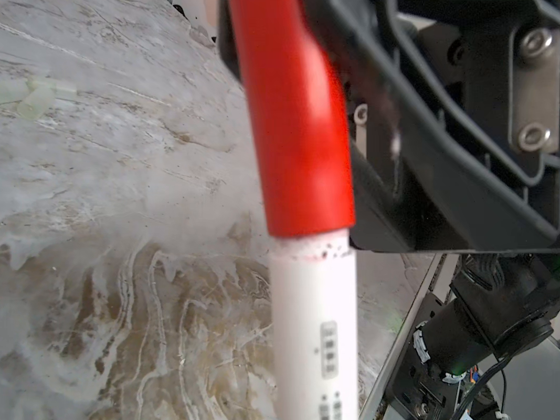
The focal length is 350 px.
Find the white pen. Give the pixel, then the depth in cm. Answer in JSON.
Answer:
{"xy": [314, 369], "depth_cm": 5.9}

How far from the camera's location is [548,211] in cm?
8.2

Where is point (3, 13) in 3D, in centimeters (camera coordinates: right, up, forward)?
(-29.0, 19.0, 45.9)

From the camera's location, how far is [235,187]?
43.0 centimetres

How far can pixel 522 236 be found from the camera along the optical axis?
0.081 m

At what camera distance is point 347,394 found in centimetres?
6.1

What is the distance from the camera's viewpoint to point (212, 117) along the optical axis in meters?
0.521

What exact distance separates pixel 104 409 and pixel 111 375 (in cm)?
2.0

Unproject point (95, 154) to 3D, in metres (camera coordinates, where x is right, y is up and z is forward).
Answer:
(-0.165, 0.044, 0.362)

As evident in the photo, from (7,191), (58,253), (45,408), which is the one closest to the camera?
(45,408)

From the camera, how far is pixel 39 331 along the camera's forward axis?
0.740ft

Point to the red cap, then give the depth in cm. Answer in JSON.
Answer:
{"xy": [292, 97], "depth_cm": 5.6}

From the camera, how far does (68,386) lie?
20.9 cm

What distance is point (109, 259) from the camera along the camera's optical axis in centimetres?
28.5

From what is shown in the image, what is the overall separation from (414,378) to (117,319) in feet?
0.871

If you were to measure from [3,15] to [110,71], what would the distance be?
0.104 metres

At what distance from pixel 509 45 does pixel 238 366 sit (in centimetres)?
24.7

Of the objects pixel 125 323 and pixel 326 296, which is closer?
pixel 326 296

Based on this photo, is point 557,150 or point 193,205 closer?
point 557,150
